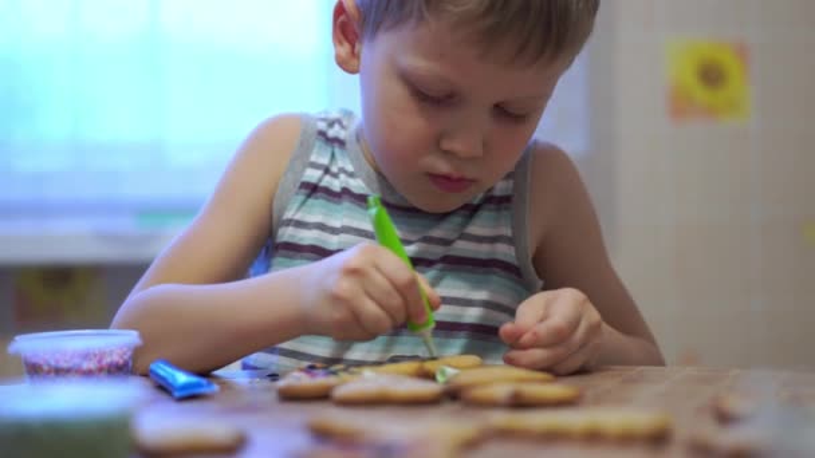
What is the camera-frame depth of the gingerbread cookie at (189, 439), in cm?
51.5
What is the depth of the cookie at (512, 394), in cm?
65.8
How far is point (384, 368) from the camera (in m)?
0.801
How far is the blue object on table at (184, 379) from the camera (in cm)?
77.6
